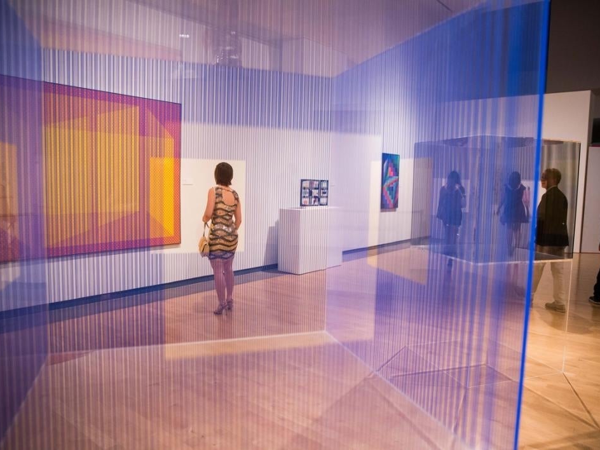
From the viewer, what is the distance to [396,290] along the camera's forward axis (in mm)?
3018

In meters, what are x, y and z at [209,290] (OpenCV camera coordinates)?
(-0.59, 0.43, 3.04)

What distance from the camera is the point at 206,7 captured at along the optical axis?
8.96 feet

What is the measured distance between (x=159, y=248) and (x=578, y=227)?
964cm

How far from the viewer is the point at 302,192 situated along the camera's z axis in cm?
394

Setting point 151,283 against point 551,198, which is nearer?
point 151,283

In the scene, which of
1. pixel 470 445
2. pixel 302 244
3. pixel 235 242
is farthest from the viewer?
pixel 302 244

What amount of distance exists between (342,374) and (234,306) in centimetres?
93

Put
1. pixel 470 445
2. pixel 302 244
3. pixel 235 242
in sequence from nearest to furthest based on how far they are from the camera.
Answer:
pixel 470 445 < pixel 235 242 < pixel 302 244

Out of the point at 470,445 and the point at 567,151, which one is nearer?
the point at 470,445

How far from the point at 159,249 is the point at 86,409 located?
3.37 ft

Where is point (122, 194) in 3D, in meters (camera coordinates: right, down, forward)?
(-0.96, -0.17, 2.52)

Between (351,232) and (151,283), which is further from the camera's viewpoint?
(351,232)

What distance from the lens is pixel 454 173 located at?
2.56m

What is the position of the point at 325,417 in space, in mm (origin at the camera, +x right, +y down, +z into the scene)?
(150, 1142, 2732)

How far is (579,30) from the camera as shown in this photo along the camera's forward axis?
6.73 m

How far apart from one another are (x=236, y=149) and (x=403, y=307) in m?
1.47

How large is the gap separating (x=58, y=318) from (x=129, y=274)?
0.41m

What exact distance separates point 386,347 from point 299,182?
1.47 m

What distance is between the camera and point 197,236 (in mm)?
2920

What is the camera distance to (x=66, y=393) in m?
2.76

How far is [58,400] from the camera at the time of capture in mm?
2690

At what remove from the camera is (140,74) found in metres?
2.52
